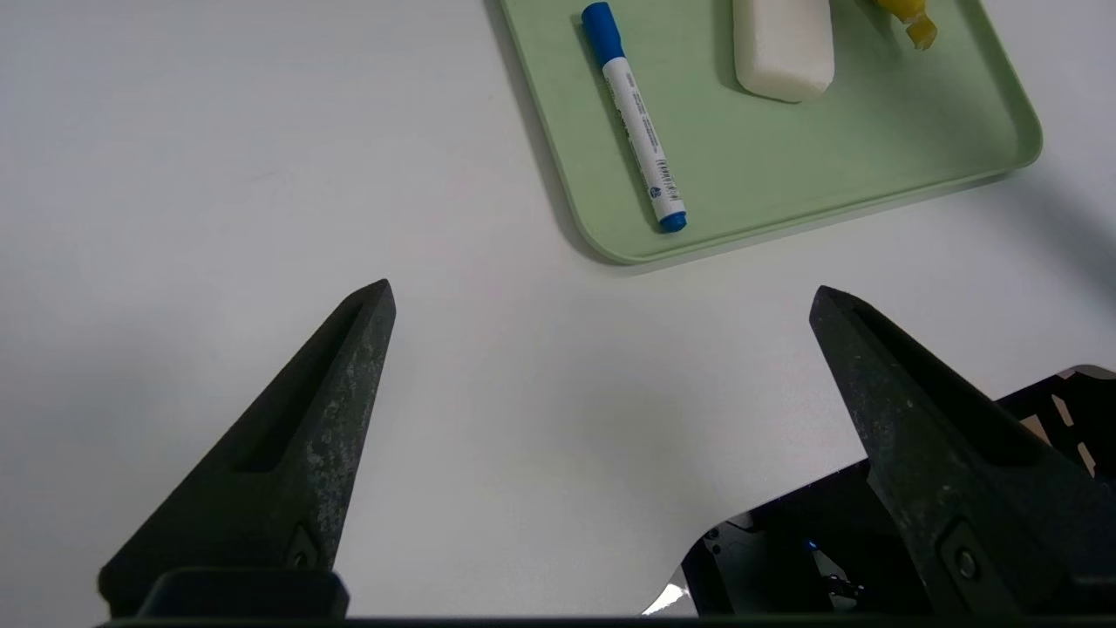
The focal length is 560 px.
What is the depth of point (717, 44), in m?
0.368
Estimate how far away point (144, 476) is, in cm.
23.5
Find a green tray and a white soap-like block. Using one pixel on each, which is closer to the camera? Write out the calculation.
Green tray: pixel (920, 125), depth: about 39.7 cm
White soap-like block: pixel (780, 27), depth: about 34.8 cm
Depths: 34.8 < 39.7
Closer to the camera: white soap-like block
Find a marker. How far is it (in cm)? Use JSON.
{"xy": [610, 49], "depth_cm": 32.7}
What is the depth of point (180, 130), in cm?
27.2
